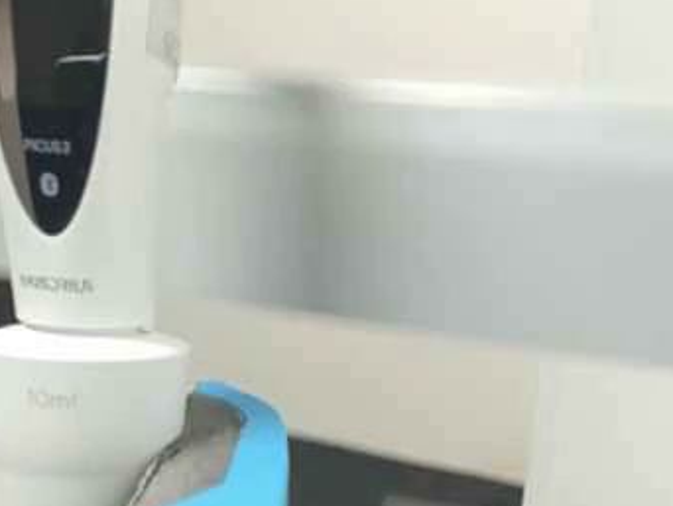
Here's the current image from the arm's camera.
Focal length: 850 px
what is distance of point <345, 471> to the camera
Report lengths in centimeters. Close to 102.8 centimeters.
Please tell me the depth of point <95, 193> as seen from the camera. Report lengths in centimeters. 10.6 centimeters.
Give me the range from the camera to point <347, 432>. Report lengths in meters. I'd say 1.094 meters.
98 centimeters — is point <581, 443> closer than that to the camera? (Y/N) Y.
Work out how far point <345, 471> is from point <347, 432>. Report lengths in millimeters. Close to 75 millimeters.
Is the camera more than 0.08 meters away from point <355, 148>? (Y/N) Y.
